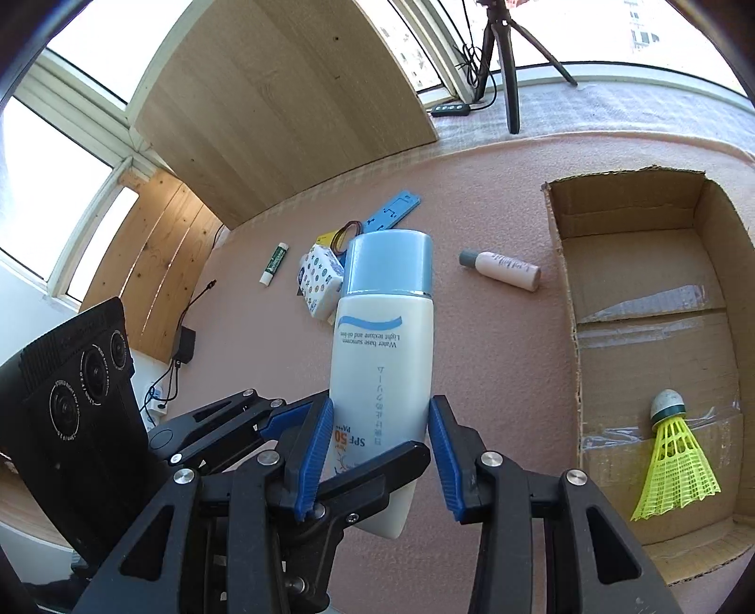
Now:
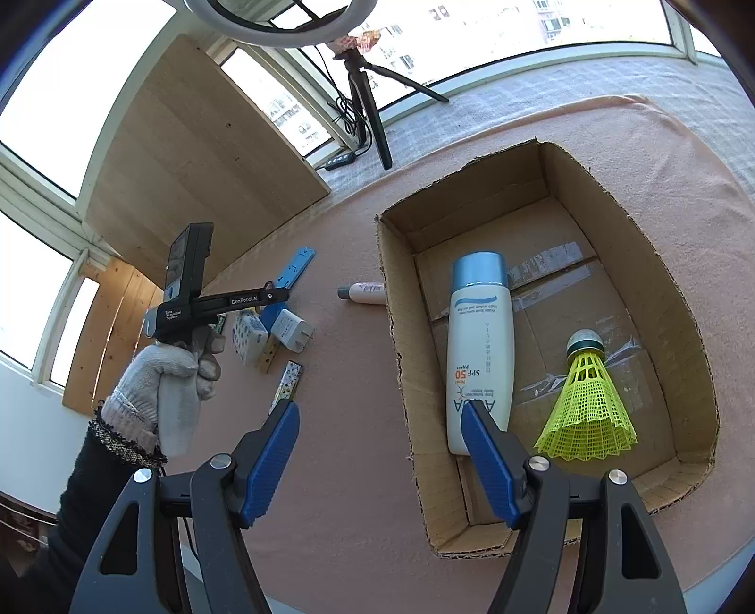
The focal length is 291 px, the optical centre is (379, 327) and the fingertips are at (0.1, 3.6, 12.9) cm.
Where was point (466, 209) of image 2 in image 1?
[624, 211]
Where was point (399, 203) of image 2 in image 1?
[570, 179]
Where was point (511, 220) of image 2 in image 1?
[658, 239]
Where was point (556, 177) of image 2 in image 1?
[708, 216]
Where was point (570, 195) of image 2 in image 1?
[716, 238]
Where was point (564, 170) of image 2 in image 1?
[720, 213]
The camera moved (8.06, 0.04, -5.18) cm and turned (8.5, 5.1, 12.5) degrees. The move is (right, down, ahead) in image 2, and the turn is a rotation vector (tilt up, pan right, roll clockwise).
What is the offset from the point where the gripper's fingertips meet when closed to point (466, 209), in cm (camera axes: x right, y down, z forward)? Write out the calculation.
Match in image 1: (624, 211)
Lens distortion: too large to triangulate
Estimated depth ≈ 23.7 cm
Right of the camera ≈ 7.8 cm
Down from the camera ≈ -10.5 cm
Offset = (right, down, depth) - fingertips = (7.8, -10.5, 23.7) - (0.1, 3.6, 12.9) = (7.7, -14.1, 10.8) cm
Would closing now pinch that exact spot? no
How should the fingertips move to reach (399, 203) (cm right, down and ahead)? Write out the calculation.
Match in image 1: (570, 179)
Lens distortion: too large to triangulate
Estimated depth ≈ 23.2 cm
Right of the camera ≈ 1.7 cm
Down from the camera ≈ -10.6 cm
Offset = (right, down, depth) - fingertips = (1.7, -10.6, 23.2) - (0.1, 3.6, 12.9) = (1.6, -14.2, 10.3) cm
Would closing now pinch that exact spot? no
